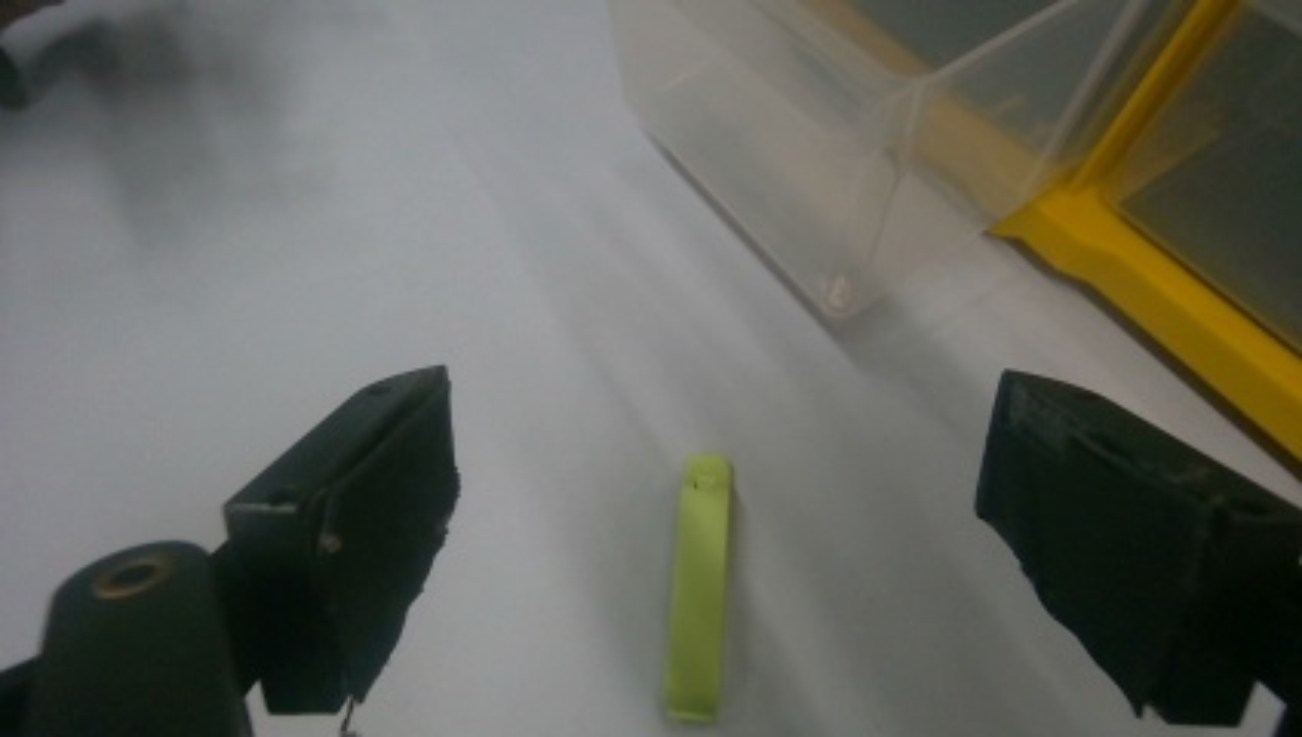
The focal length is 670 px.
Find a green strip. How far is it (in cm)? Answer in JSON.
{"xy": [692, 667], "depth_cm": 15.8}
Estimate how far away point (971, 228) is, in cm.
18.4
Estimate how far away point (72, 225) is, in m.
0.25
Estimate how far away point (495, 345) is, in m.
0.21
